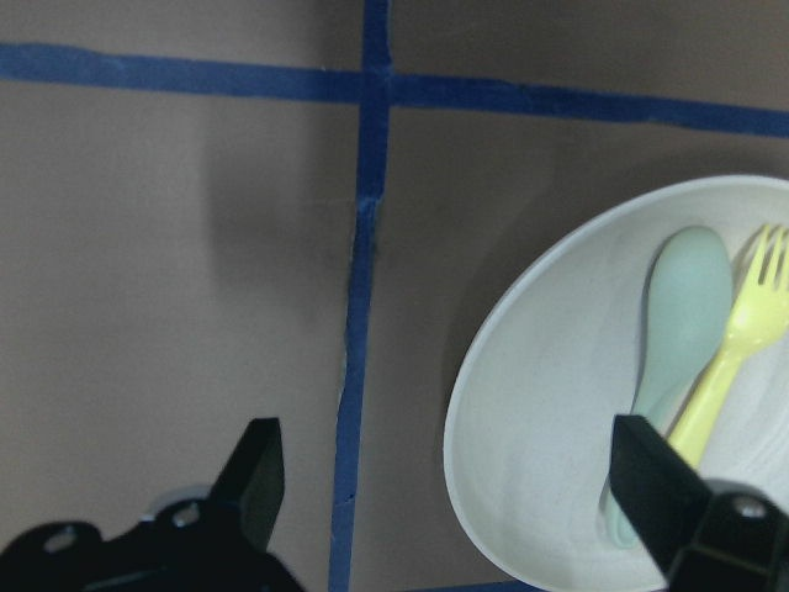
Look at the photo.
[request] How far is the fingertip position from the fork in centimeters? Roughly is fine. Leave out the unit.
[reply] 15
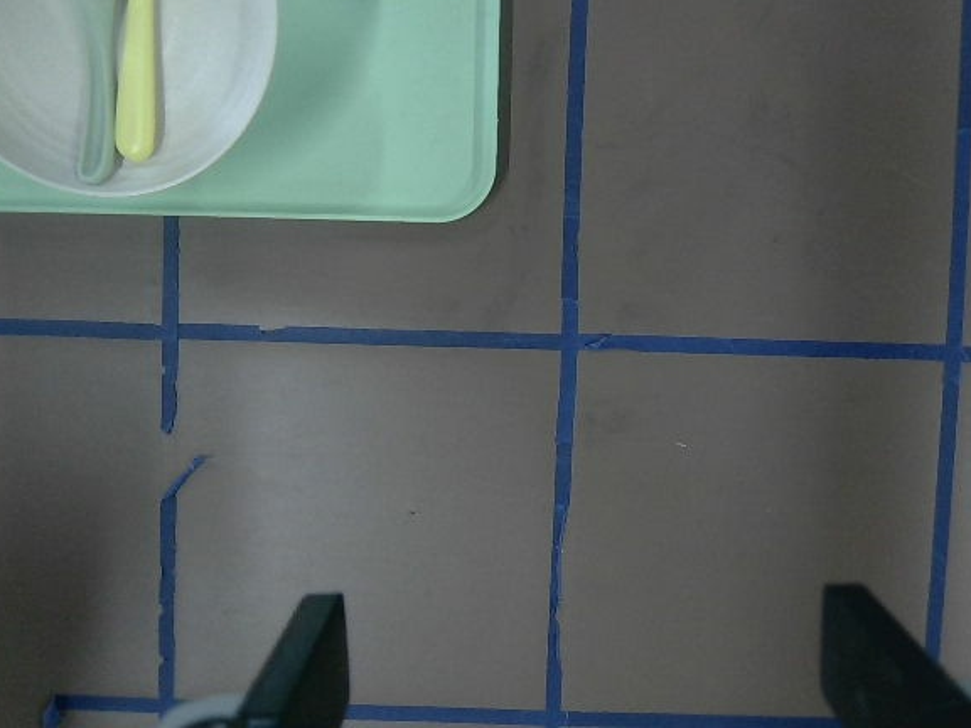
[request] How far is the fingertip position from the tray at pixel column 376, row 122 in centimeters? Roughly is fine. Leave out the unit.
[reply] 37
